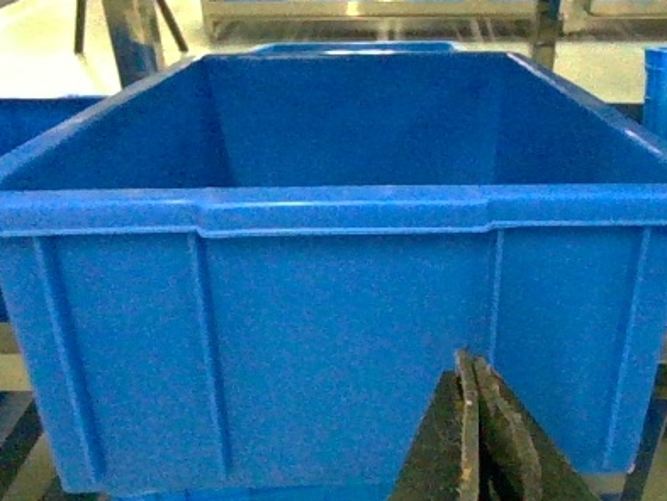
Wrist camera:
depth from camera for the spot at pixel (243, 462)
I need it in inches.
14.3 inches
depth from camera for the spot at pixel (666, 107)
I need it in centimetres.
98.2 centimetres
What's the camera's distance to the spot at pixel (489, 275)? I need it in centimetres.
30.5 centimetres
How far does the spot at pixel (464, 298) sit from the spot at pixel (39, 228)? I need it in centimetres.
18.2 centimetres
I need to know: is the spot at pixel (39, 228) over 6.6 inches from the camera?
yes
